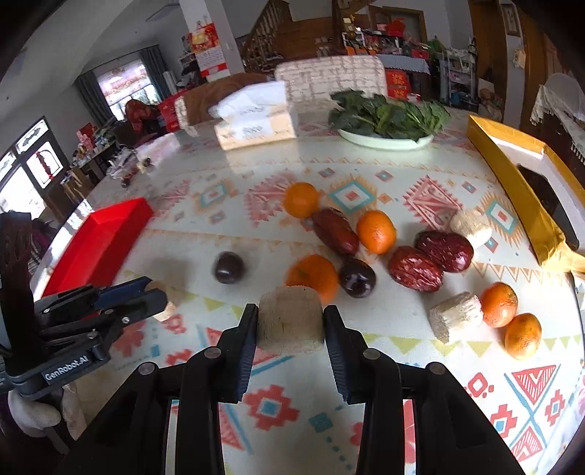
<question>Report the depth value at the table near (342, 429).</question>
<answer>Somewhere near 10.2 centimetres.</answer>
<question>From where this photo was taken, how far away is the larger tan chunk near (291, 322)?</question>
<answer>10.4 centimetres.</answer>
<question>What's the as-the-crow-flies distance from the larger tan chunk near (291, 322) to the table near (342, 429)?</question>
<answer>Estimated: 8.1 centimetres.</answer>
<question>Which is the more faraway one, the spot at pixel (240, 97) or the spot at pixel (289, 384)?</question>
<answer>Farther: the spot at pixel (240, 97)</answer>
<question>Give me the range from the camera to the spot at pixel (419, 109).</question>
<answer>About 23.7 centimetres from the camera.</answer>
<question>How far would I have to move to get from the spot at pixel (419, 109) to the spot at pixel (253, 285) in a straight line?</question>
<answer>Estimated: 32.7 centimetres.</answer>
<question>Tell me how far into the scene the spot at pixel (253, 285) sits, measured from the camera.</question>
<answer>It's about 18.4 centimetres away.</answer>
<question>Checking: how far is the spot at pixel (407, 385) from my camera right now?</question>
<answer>I'd estimate 6.1 centimetres.</answer>
